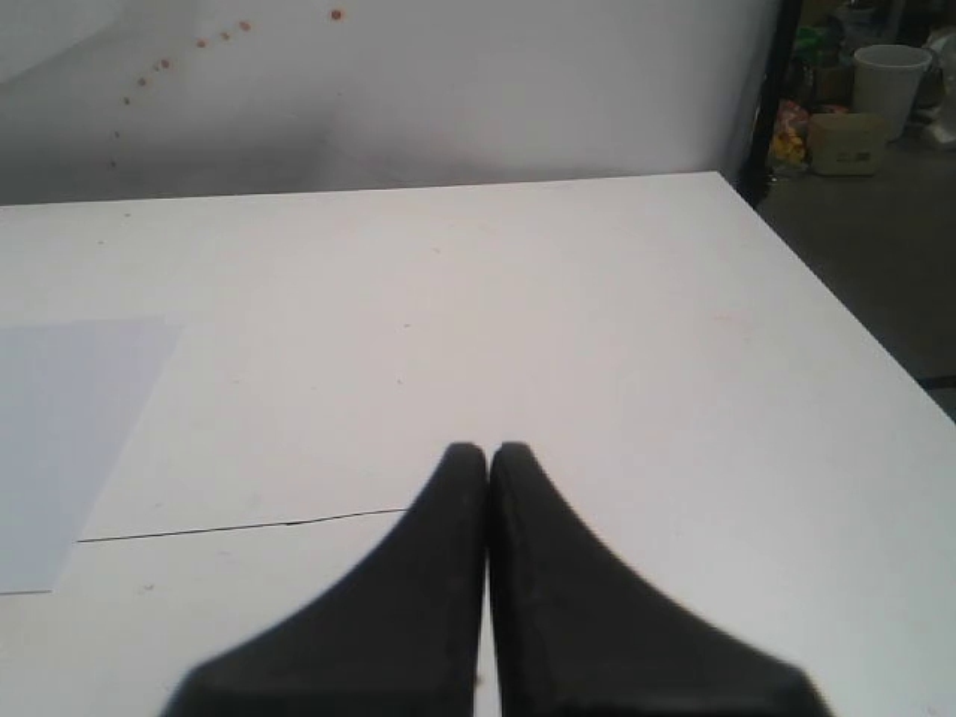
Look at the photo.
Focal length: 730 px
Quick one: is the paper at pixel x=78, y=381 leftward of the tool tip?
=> yes
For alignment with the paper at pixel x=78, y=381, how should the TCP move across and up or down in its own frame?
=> Move the gripper 23.6 centimeters to the left and 11.0 centimeters down.
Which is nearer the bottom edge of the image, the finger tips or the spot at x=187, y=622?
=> The spot at x=187, y=622 is nearer the bottom of the image than the finger tips.
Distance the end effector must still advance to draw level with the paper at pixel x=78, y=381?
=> Looks like 30.5 centimeters.
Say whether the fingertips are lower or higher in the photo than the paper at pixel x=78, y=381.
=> The fingertips are lower in the photo.
